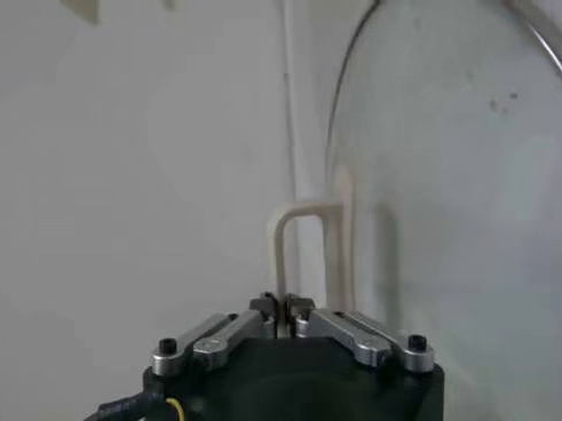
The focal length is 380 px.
1. So how far away from us is the point at [335, 246] in this picture? I need it in mm. Format: JSON
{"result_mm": 248}
2. So how far away from us is the point at [355, 112] in this picture? I need it in mm. Format: JSON
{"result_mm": 271}
3. So how far away from us is the point at [132, 84] in this picture? I need it in mm. Format: JSON
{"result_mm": 553}
4. So how far away from us is the point at [475, 282] in this picture? I need it in mm. Format: JSON
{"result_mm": 155}
5. So how far away from us is the point at [376, 68] in this picture? I need it in mm. Format: JSON
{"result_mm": 227}
